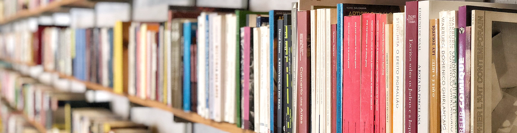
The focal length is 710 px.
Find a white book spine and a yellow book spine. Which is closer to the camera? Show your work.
White book spine: pixel (230, 69), depth ≈ 159.1 cm
Yellow book spine: pixel (118, 58), depth ≈ 224.8 cm
Comparison: 159.1 < 224.8
Closer to the camera: white book spine
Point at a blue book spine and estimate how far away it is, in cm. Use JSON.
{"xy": [186, 64], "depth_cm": 175.2}
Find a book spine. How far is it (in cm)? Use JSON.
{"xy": [246, 75], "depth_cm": 153.1}
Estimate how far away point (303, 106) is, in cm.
133.1
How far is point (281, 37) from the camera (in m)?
1.389
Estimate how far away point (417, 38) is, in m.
1.151
